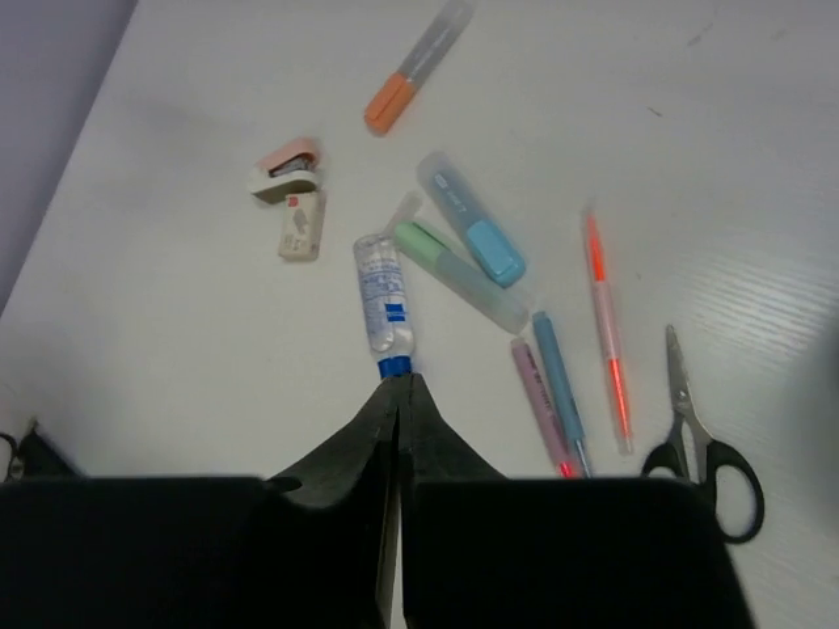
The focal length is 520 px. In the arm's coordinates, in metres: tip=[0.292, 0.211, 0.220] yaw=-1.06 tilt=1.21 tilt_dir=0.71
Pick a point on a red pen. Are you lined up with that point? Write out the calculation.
Red pen: at (610, 341)
Spot straight below the gripper: (557, 429)
Offset right in the image ≈ 0.035 m
Offset up in the image ≈ 0.049 m
Image right, in the arm's axes = (cos(yaw), sin(yaw)) = (cos(-1.06), sin(-1.06)) = (0.489, -0.872)
Image up, in the arm's axes = (-sin(yaw), cos(yaw)) = (0.872, 0.489)
Move = offset right × image right + offset up × image up = 0.035 × (0.489, -0.872) + 0.049 × (0.872, 0.489) = (0.060, -0.007) m
New position = tip + move = (0.292, 0.211) + (0.060, -0.007) = (0.352, 0.204) m
Distance to move = √(0.060² + (-0.007)²) = 0.060 m
Lined up (within 0.02 m)? 0.060 ≥ 0.02, so no
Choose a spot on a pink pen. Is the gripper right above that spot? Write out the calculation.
Pink pen: at (526, 363)
Spot straight below the gripper: (557, 429)
Offset right in the image ≈ -0.015 m
Offset up in the image ≈ 0.041 m
Image right, in the arm's axes = (cos(yaw), sin(yaw)) = (cos(-1.06), sin(-1.06)) = (0.489, -0.872)
Image up, in the arm's axes = (-sin(yaw), cos(yaw)) = (0.872, 0.489)
Move = offset right × image right + offset up × image up = -0.015 × (0.489, -0.872) + 0.041 × (0.872, 0.489) = (0.028, 0.033) m
New position = tip + move = (0.292, 0.211) + (0.028, 0.033) = (0.320, 0.244) m
Distance to move = √(0.028² + 0.033²) = 0.043 m
Lined up (within 0.02 m)? 0.043 ≥ 0.02, so no
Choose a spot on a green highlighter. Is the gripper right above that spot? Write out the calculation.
Green highlighter: at (421, 243)
Spot straight below the gripper: (557, 429)
Offset right in the image ≈ -0.078 m
Offset up in the image ≈ 0.129 m
Image right, in the arm's axes = (cos(yaw), sin(yaw)) = (cos(-1.06), sin(-1.06)) = (0.489, -0.872)
Image up, in the arm's axes = (-sin(yaw), cos(yaw)) = (0.872, 0.489)
Move = offset right × image right + offset up × image up = -0.078 × (0.489, -0.872) + 0.129 × (0.872, 0.489) = (0.074, 0.131) m
New position = tip + move = (0.292, 0.211) + (0.074, 0.131) = (0.366, 0.342) m
Distance to move = √(0.074² + 0.131²) = 0.150 m
Lined up (within 0.02 m)? 0.150 ≥ 0.02, so no
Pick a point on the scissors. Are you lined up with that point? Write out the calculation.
Scissors: at (715, 455)
Spot straight below the gripper: (557, 429)
Offset right in the image ≈ 0.081 m
Offset up in the image ≈ -0.017 m
Image right, in the arm's axes = (cos(yaw), sin(yaw)) = (cos(-1.06), sin(-1.06)) = (0.489, -0.872)
Image up, in the arm's axes = (-sin(yaw), cos(yaw)) = (0.872, 0.489)
Move = offset right × image right + offset up × image up = 0.081 × (0.489, -0.872) + (-0.017) × (0.872, 0.489) = (0.025, -0.079) m
New position = tip + move = (0.292, 0.211) + (0.025, -0.079) = (0.317, 0.132) m
Distance to move = √(0.025² + (-0.079)²) = 0.083 m
Lined up (within 0.02 m)? 0.083 ≥ 0.02, so no
